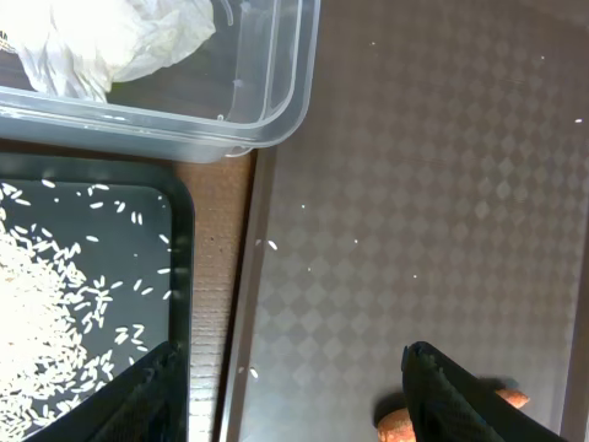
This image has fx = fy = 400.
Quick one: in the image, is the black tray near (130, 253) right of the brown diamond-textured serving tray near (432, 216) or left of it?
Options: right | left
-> left
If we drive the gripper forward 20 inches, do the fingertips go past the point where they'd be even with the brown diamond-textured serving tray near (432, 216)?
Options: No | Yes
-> Yes
